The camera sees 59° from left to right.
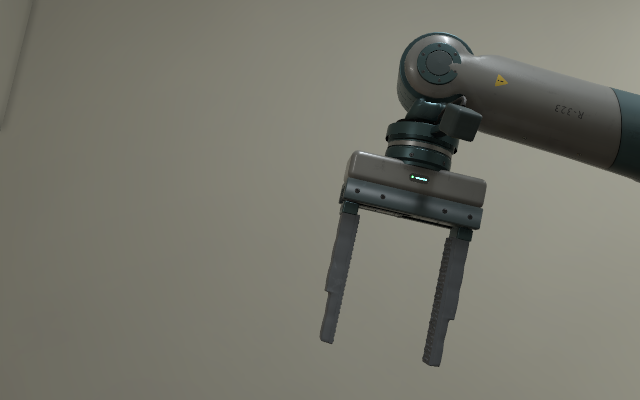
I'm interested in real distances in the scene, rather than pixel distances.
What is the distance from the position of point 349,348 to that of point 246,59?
850 millimetres

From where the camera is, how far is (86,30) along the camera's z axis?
161.4 cm

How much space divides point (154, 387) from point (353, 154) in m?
1.127

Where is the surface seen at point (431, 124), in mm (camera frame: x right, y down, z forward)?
(102, -69, 515)

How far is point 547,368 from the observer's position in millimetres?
1468

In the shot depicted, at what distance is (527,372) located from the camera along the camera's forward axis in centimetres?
146.4

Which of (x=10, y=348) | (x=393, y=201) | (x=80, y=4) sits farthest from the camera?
(x=80, y=4)

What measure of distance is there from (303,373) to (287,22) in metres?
0.982

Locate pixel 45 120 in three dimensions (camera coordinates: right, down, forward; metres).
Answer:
(-0.754, -0.218, 1.553)

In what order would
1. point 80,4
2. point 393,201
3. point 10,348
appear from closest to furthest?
point 393,201 < point 10,348 < point 80,4

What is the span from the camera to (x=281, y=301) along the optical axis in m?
1.477

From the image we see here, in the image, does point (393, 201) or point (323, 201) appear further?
point (323, 201)

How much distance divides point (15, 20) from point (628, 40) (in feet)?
5.760

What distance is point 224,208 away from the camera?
1522mm

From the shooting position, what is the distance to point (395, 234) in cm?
152.6

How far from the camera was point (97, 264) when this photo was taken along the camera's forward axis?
1.477m

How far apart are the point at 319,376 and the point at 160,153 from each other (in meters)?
0.731

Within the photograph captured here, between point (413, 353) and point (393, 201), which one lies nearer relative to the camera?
point (393, 201)

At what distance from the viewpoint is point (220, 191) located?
1.531 meters

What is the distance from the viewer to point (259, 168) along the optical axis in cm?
154.9

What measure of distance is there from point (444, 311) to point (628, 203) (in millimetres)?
1294

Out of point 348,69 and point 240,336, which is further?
point 348,69

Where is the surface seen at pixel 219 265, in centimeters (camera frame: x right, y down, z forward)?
(-26.5, 17.3, 149.0)
